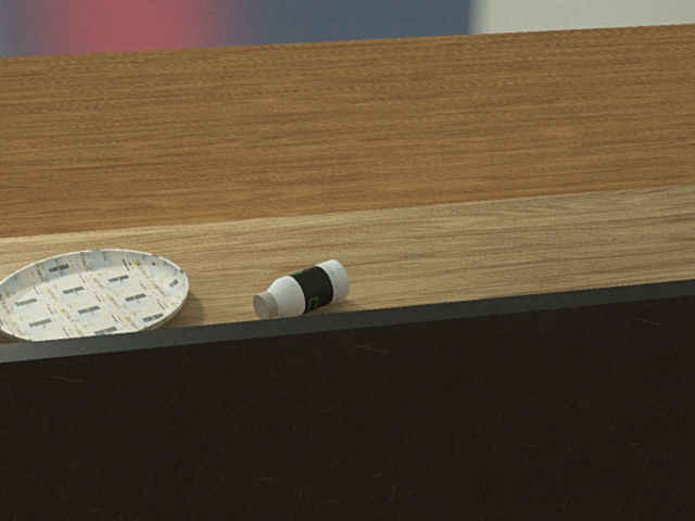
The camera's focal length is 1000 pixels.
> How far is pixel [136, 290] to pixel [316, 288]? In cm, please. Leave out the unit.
21.9
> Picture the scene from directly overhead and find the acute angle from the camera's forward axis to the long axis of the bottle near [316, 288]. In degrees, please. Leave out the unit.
51
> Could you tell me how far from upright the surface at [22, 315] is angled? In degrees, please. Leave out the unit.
90
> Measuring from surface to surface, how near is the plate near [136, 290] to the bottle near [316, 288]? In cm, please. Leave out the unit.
7.7
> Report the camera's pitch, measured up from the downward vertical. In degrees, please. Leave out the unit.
63
